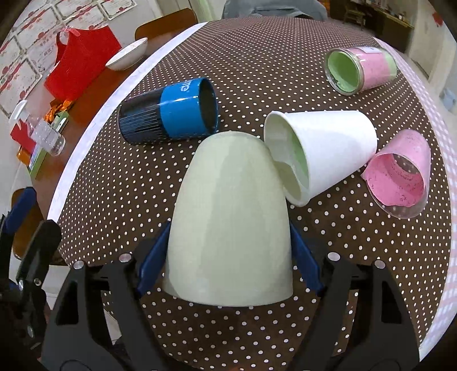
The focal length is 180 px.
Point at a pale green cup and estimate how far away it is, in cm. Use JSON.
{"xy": [231, 217], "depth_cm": 7.9}
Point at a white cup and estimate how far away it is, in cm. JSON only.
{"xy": [320, 151], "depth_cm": 9.2}
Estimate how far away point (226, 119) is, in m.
0.202
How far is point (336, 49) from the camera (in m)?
0.149
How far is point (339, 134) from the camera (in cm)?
9.8
